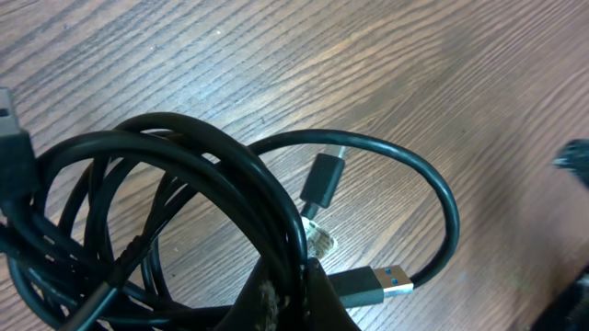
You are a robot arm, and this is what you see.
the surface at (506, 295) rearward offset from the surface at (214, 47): 9.2 centimetres.
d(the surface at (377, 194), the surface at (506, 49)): 21.5 centimetres.
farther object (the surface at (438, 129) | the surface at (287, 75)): The surface at (438, 129).
